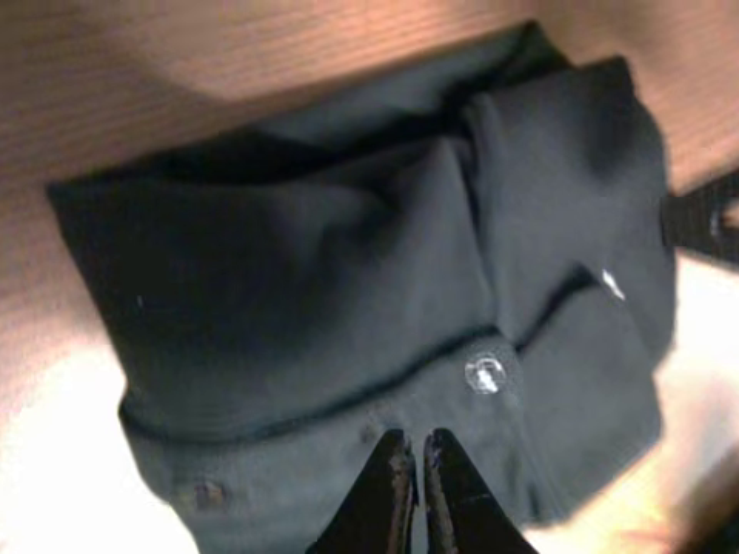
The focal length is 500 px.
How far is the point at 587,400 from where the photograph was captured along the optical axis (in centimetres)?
18.2

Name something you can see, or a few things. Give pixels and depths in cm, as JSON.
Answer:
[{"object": "small white logo", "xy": [485, 371], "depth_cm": 15.7}, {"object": "shirt", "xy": [308, 277], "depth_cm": 13.2}]

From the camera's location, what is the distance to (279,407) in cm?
13.0

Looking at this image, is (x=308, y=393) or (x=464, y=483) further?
(x=308, y=393)

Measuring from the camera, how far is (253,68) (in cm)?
17.4

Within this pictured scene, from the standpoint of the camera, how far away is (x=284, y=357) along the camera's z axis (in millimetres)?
129

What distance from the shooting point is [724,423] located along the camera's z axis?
304 mm

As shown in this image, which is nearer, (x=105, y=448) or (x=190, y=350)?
(x=190, y=350)

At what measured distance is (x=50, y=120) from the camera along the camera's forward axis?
153 mm

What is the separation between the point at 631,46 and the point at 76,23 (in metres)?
0.244

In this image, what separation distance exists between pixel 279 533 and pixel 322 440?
0.112 ft

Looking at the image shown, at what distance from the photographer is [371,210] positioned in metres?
0.143

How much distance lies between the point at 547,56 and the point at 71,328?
212mm

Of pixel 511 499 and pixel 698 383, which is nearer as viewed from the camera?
pixel 511 499

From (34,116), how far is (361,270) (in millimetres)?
104

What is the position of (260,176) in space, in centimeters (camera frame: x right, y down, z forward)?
(-3.7, -3.5, 17.7)

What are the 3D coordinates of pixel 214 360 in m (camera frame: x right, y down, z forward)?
(-0.037, 0.020, 0.125)

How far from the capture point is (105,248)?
12.6 centimetres
